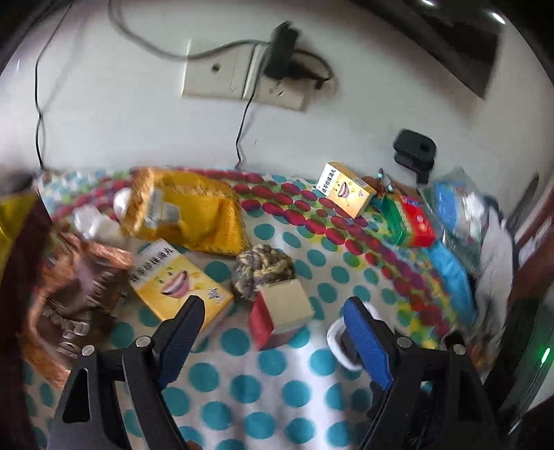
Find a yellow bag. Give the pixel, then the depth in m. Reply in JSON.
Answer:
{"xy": [189, 213], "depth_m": 0.193}

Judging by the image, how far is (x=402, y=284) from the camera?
24.7 cm

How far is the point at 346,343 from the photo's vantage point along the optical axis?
0.423 ft

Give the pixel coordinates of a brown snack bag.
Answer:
[74,301]

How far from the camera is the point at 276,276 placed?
6.30 inches

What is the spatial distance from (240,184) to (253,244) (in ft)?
0.38

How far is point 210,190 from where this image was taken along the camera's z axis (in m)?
0.21

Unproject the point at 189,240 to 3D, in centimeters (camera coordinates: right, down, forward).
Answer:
(-8.0, 0.2, 19.2)

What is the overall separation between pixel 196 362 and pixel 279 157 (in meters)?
0.31

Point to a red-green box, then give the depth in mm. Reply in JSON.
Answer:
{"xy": [412, 225], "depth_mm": 291}

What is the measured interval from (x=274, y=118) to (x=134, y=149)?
0.22 meters

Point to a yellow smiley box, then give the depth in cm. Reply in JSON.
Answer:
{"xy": [178, 282], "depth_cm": 15.0}

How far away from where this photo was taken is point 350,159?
35.2 cm

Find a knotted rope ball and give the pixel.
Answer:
[263,268]

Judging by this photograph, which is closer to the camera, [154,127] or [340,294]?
[340,294]

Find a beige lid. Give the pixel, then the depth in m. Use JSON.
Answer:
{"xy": [282, 313], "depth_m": 0.121}

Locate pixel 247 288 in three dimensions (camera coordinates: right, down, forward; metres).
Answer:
(-0.020, 0.038, 0.159)

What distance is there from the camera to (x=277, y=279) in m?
0.16

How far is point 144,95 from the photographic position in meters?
0.20

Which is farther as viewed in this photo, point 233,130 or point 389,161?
point 389,161

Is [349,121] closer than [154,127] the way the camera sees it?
No

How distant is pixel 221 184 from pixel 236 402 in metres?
0.22

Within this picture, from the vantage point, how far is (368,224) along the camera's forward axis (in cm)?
31.9
